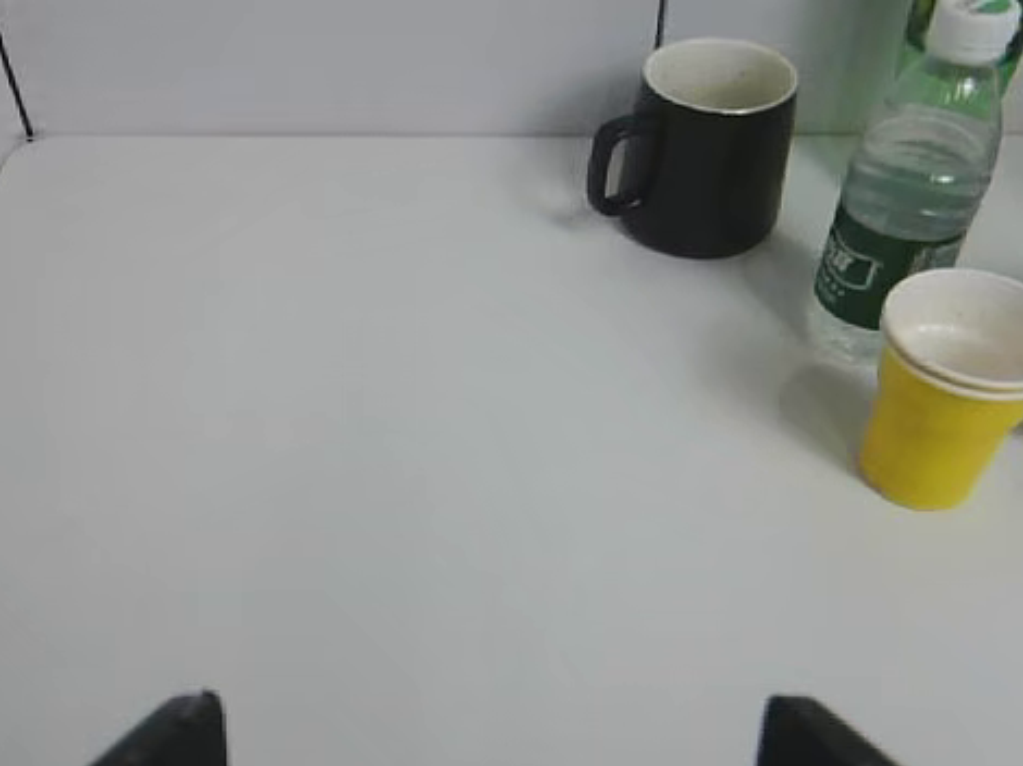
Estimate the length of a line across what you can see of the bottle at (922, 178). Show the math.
Physical span ≈ 5.7 cm
Edges: (857, 149), (979, 203)
Span in the image = √((979 − 857)² + (203 − 149)²) = 133 px
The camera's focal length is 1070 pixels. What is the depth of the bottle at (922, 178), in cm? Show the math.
Depth = focal length × physical span ÷ span in the image = 1070 × 5.7 ÷ 133 = 45.9 cm
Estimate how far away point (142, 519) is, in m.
0.460
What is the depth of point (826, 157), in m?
0.668
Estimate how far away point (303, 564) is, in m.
0.442
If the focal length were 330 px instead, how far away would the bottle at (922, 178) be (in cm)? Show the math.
Depth = focal length × physical span ÷ span in the image = 330 × 5.7 ÷ 133 = 14.1 cm
